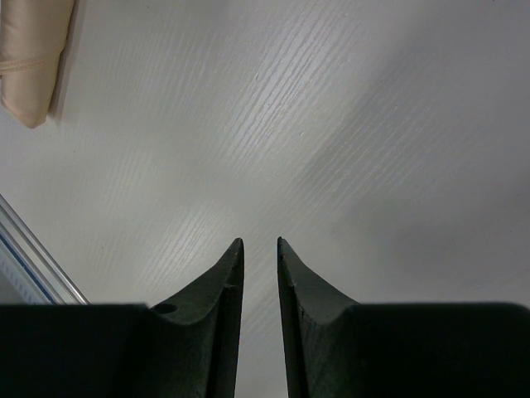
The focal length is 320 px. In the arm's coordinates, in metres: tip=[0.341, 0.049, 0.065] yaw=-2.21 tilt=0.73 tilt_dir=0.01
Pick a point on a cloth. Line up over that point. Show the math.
Cloth: at (34, 25)
Spot straight below the gripper: (305, 207)
Gap right in the picture: about -0.206 m
Gap up in the picture: about 0.117 m
Picture right, in the arm's axes = (cos(yaw), sin(yaw)) = (cos(-2.21), sin(-2.21)) = (-0.597, -0.803)
Picture up, in the arm's axes = (-sin(yaw), cos(yaw)) = (0.803, -0.597)
Move = gap right * picture right + gap up * picture up = -0.206 * (-0.597, -0.803) + 0.117 * (0.803, -0.597) = (0.217, 0.096) m
Goal = tip + move = (0.341, 0.049) + (0.217, 0.096) = (0.558, 0.145) m
Distance to move = sqrt(0.217^2 + 0.096^2) = 0.237 m
Lined up already (within 0.02 m)? 0.237 >= 0.02, so no
